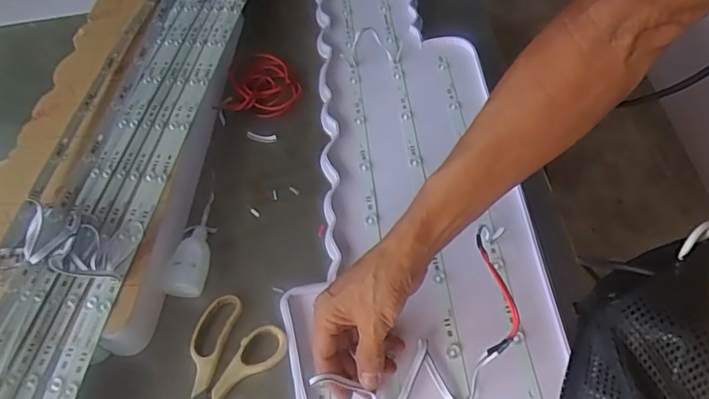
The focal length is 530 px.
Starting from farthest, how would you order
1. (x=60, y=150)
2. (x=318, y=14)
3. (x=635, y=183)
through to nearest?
(x=635, y=183), (x=318, y=14), (x=60, y=150)

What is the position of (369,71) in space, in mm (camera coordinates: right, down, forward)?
(21, -179, 741)

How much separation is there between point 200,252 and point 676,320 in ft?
1.463

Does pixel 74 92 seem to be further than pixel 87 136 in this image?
Yes

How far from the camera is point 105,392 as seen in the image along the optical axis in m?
0.512

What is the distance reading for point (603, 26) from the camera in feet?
1.201

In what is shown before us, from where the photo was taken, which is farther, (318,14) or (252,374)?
(318,14)

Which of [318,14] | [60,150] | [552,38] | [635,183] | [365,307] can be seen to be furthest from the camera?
[635,183]

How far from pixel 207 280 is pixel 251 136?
0.687ft

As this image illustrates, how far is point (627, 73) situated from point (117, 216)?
50.4cm

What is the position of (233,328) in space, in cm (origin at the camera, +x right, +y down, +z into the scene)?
(-12.2, 13.0, 53.4)

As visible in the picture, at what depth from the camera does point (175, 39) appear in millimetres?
745

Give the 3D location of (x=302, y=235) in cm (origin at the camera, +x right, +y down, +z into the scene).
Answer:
(-5.9, 4.1, 60.5)

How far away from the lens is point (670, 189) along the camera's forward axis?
1453mm

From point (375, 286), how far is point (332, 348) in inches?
2.93

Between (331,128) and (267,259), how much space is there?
0.639 ft

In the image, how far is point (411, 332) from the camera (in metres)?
0.507

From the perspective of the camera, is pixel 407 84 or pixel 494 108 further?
pixel 407 84

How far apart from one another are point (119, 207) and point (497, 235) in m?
0.408

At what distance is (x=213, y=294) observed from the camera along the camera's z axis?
56.0 cm

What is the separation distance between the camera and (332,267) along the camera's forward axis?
561 millimetres

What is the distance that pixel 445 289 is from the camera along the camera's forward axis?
1.759ft

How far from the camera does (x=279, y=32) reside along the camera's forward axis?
0.812 meters
